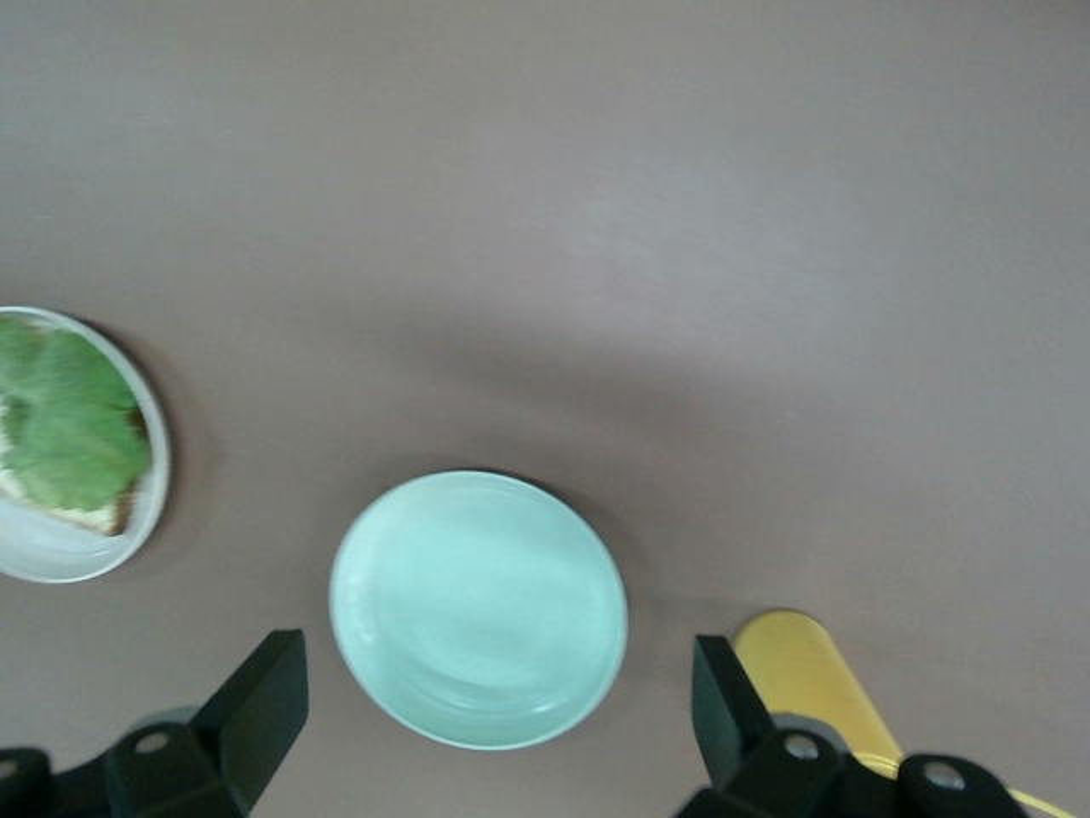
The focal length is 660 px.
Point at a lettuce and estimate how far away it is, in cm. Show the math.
Location: (77, 452)
Edges: (74, 334), (74, 508)
Apparent size = 508 − 334 = 174 px
Real size ≈ 12.6 cm
Depth = focal length × real size / apparent size = 660 × 12.6 / 174 = 47.8 cm
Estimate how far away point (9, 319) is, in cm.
45.3
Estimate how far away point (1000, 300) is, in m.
0.388
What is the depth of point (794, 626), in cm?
41.8
